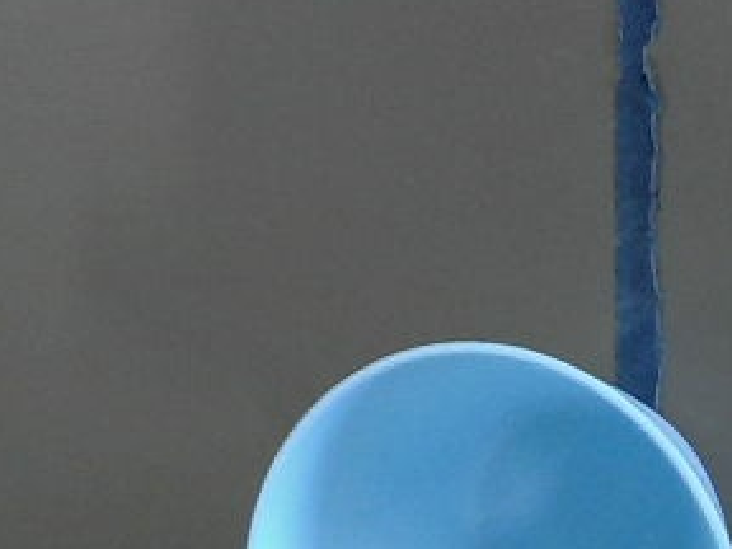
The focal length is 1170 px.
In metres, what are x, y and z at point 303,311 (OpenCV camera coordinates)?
(-0.015, 0.009, 0.283)

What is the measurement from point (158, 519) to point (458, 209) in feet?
0.351

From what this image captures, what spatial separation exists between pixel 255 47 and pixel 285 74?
0.012m

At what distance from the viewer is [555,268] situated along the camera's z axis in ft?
0.859

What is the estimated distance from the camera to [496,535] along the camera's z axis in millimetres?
242

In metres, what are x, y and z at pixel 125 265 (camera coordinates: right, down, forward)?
(-0.062, -0.002, 0.301)

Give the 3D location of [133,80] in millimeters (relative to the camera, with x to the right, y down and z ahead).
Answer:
(-61, -51, 303)

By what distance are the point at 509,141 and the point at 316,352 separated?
6.7 centimetres

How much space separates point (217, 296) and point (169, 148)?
40mm

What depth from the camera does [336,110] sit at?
0.282m

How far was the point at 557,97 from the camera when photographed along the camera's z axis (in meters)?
0.263

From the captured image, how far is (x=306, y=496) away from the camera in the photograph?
0.203 metres

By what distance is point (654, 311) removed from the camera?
0.254 m

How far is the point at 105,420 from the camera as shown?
0.987 feet

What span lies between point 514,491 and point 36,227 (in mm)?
147

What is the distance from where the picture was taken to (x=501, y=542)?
242mm

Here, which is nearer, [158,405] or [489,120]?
[489,120]

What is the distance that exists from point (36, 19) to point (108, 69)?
0.028 m

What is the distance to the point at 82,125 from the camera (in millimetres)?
308
